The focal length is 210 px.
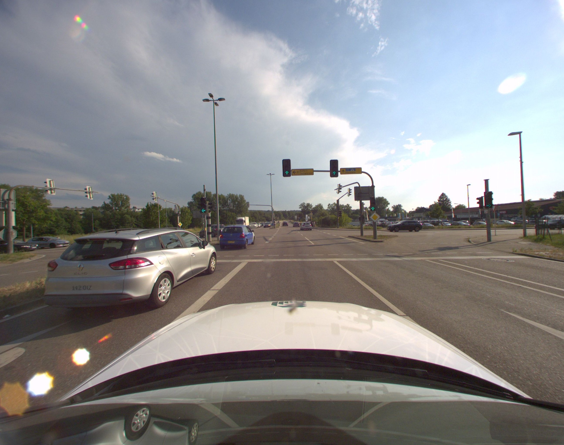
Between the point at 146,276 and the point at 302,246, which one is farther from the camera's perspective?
the point at 302,246

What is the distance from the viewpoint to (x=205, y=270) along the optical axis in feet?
19.8

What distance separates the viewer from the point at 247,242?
13165 mm

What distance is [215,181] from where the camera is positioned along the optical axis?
1780cm

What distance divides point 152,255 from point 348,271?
512cm

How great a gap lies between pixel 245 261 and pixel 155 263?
4.77 meters

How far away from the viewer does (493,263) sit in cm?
719

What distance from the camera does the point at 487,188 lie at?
14132mm

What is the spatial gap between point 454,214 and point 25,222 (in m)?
108

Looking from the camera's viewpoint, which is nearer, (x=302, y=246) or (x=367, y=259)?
(x=367, y=259)

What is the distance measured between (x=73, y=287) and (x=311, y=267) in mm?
5712

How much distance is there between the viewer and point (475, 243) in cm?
1384

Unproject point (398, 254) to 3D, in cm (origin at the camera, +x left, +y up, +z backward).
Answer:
(-518, -150, -969)

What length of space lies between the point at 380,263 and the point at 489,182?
13.0 meters

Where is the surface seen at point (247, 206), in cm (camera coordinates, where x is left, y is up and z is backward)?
(905, 352, -4979)

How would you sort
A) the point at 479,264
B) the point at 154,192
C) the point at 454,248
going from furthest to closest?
the point at 154,192
the point at 454,248
the point at 479,264

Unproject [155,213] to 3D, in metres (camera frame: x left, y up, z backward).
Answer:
(34.59, 2.09, -56.01)

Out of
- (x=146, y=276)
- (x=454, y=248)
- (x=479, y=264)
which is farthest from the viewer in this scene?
(x=454, y=248)

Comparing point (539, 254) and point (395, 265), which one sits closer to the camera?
point (395, 265)

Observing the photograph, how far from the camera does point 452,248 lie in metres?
11.2

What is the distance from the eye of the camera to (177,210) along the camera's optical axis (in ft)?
119

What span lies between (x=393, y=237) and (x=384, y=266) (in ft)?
46.0

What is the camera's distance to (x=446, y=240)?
15989 millimetres
